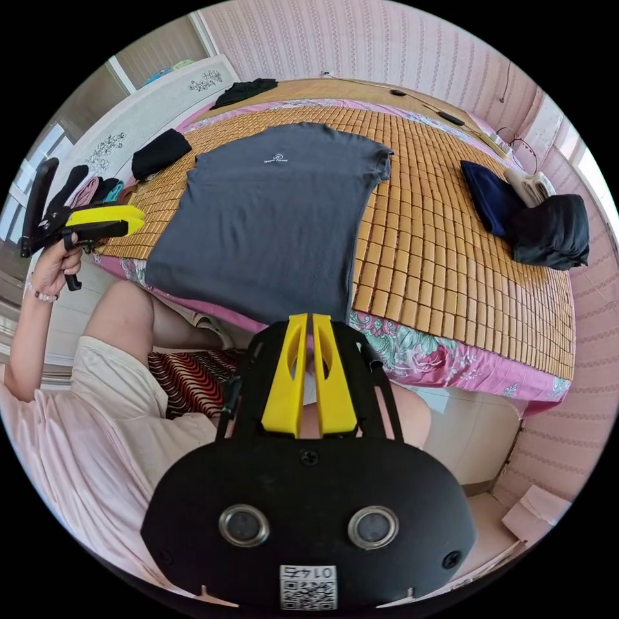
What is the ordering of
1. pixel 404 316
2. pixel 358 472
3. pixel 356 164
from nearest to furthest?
pixel 358 472 < pixel 404 316 < pixel 356 164

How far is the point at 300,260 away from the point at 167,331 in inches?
17.02

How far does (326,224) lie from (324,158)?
0.818 ft

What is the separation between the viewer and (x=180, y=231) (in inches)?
15.18

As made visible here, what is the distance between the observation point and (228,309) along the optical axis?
35.0 centimetres

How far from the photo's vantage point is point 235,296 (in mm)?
336

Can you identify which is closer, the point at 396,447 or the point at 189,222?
the point at 396,447

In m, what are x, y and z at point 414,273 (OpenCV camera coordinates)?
(0.195, -0.079, 0.290)

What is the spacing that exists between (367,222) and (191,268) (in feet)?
1.302

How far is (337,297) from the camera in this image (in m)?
0.297

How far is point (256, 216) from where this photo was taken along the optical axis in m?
0.356

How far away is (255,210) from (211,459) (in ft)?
1.436

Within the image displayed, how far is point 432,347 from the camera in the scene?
0.874 ft

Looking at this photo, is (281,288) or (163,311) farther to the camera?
(163,311)

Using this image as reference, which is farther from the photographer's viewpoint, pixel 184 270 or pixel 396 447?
pixel 184 270

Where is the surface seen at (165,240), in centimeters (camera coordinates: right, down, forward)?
(-40.1, -21.4, 38.9)

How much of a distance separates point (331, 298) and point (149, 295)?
51.0cm

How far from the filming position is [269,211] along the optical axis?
355mm

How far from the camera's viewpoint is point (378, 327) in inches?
11.30

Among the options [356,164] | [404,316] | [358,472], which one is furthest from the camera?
[356,164]

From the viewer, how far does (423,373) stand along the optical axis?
0.940 feet

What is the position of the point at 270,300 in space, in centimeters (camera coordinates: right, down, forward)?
(-6.7, -2.8, 31.9)

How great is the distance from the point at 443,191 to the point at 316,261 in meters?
0.402
